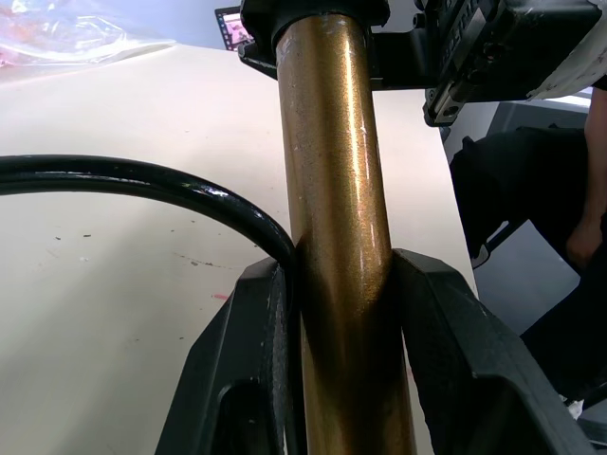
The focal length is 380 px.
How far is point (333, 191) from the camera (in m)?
0.089
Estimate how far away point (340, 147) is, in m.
0.092
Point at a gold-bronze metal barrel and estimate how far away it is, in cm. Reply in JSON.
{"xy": [355, 383], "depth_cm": 8.1}
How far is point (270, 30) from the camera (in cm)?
10.8
